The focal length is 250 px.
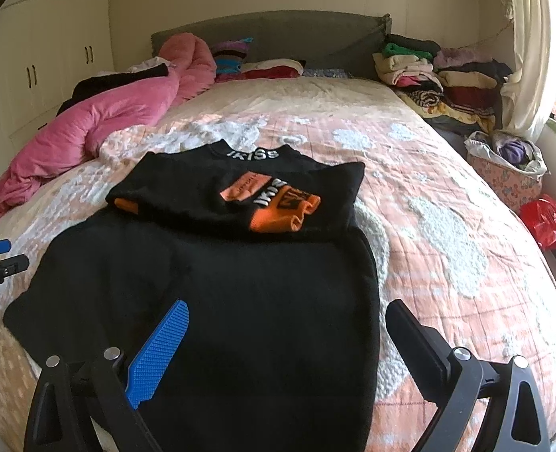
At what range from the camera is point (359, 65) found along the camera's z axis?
1.54 metres

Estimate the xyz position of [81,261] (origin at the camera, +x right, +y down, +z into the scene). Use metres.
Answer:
(-0.234, 0.039, 0.220)

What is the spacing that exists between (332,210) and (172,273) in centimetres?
18.2

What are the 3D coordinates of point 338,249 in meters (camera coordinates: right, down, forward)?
(0.058, 0.023, 0.233)

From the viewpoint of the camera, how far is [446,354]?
0.06 meters

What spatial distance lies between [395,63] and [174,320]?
171.1cm

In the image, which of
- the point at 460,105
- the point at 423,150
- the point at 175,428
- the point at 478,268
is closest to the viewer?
the point at 175,428

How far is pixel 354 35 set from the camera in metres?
1.42

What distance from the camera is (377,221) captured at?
10.42 inches

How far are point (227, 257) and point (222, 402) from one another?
0.13 metres

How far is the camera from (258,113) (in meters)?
0.70

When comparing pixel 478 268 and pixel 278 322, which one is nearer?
pixel 278 322

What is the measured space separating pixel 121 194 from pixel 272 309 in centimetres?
27.3

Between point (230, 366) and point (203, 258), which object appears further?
point (203, 258)

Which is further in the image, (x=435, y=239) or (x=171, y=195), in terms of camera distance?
(x=171, y=195)

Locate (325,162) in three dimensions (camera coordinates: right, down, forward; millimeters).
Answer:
(82, -109, 409)

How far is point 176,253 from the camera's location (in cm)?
23.5

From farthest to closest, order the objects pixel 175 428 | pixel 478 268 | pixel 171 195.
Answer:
pixel 171 195
pixel 478 268
pixel 175 428

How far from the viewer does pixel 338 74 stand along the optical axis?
1508 mm

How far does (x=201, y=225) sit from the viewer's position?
26.2cm

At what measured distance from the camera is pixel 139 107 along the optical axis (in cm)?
64.4

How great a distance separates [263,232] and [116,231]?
0.19 metres

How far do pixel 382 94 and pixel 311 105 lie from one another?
515mm
